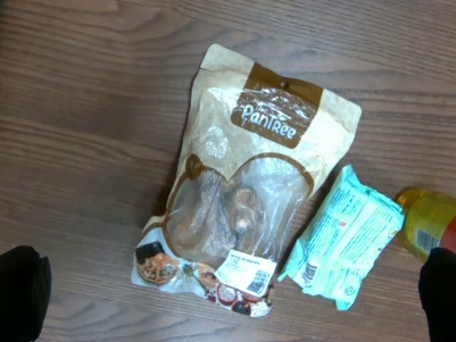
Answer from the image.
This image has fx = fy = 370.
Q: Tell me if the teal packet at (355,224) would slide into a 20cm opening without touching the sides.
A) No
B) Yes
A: B
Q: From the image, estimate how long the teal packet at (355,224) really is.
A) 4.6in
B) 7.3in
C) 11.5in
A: A
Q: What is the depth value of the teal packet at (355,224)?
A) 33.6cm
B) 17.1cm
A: A
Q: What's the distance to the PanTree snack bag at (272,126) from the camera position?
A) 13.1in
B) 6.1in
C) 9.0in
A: A
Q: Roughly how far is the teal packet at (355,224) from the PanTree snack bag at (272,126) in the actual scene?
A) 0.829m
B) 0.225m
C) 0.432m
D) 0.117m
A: D
